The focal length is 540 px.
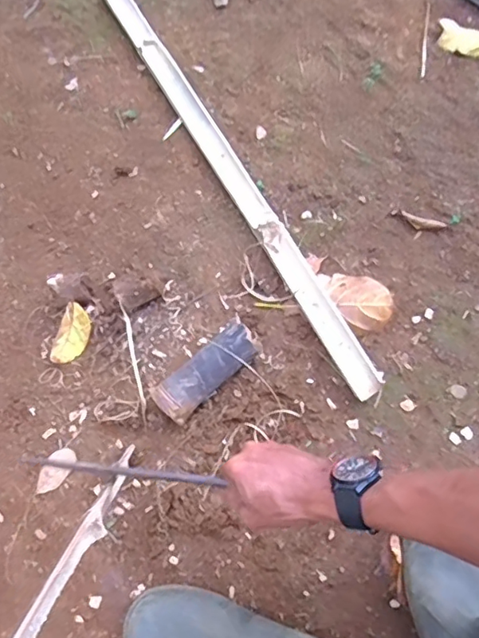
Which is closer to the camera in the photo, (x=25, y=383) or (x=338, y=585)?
(x=338, y=585)

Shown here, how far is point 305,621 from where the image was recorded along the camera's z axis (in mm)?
578

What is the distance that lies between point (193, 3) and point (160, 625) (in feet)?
3.08

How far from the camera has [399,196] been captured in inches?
29.61

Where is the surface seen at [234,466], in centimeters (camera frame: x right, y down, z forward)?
(-0.4, 13.2, 48.3)

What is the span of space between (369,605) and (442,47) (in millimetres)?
791

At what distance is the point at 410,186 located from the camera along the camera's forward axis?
756 mm

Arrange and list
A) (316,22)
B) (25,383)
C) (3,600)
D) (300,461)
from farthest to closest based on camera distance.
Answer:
1. (316,22)
2. (25,383)
3. (3,600)
4. (300,461)

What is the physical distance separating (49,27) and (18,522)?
800mm

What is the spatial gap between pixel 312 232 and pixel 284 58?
0.32 m

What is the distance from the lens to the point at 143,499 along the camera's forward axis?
631mm

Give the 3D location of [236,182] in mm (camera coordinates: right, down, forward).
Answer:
(-5, -196, 769)

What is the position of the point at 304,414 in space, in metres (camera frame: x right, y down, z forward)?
(0.078, 0.116, 0.655)

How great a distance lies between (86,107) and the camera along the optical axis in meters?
0.86

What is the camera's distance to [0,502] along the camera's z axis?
636 mm

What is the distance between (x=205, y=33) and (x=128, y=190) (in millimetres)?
327

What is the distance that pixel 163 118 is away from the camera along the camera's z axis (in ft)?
2.75

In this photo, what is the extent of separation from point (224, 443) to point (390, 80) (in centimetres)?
58.7

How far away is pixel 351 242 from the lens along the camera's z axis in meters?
0.74

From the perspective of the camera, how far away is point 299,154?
788 millimetres

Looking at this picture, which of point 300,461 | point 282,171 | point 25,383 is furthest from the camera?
point 282,171

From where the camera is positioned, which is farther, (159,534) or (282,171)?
(282,171)

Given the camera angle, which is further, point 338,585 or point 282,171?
point 282,171
